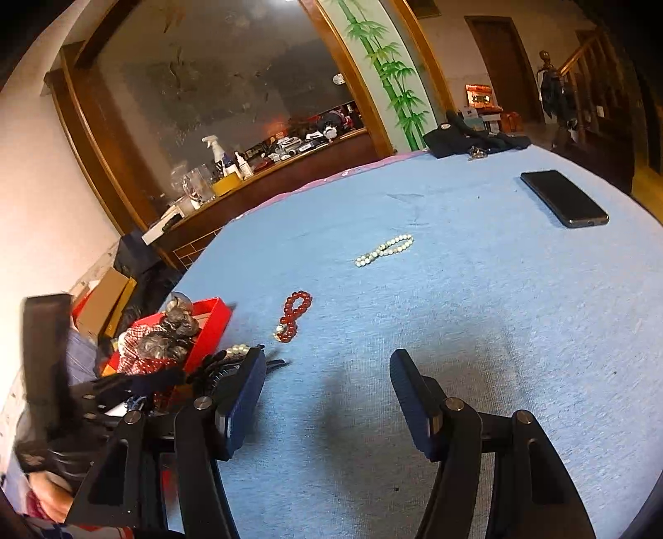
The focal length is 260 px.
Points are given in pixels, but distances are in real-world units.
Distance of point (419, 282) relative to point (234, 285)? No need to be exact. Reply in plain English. My estimate is 29 cm.
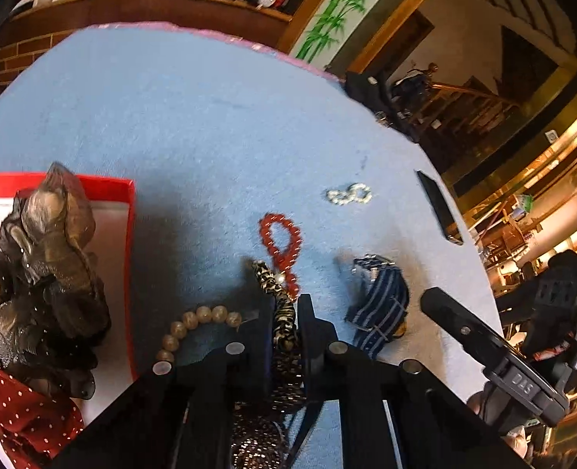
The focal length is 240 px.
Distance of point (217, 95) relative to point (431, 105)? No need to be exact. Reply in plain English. My estimate is 319 cm.
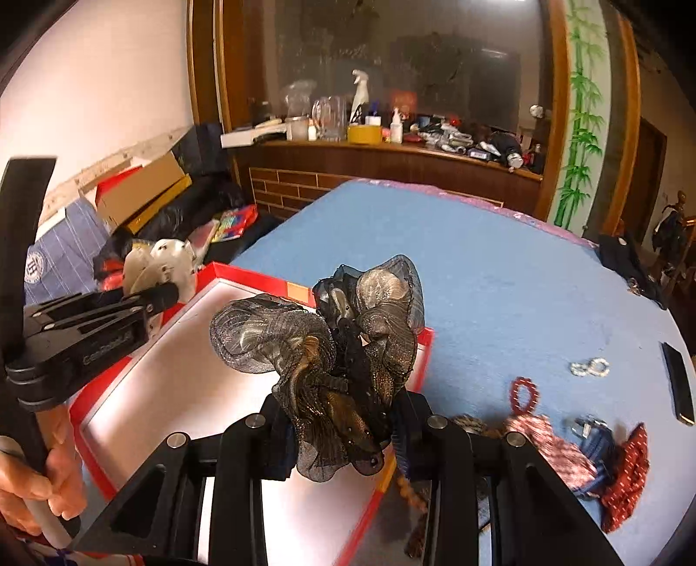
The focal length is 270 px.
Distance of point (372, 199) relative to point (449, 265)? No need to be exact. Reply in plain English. My estimate is 25 cm.
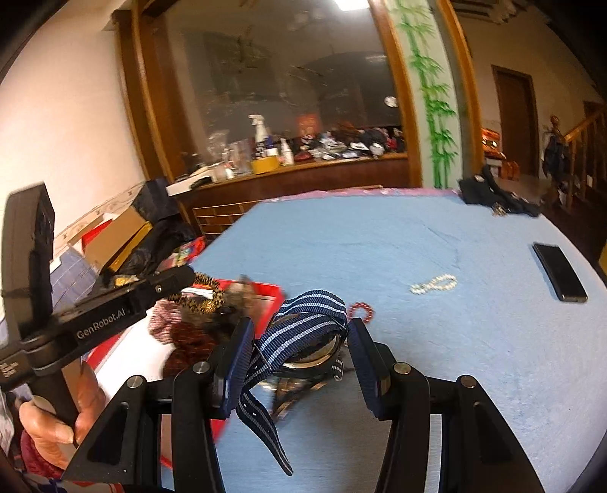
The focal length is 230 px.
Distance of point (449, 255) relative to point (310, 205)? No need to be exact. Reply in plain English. My estimate is 41 cm.
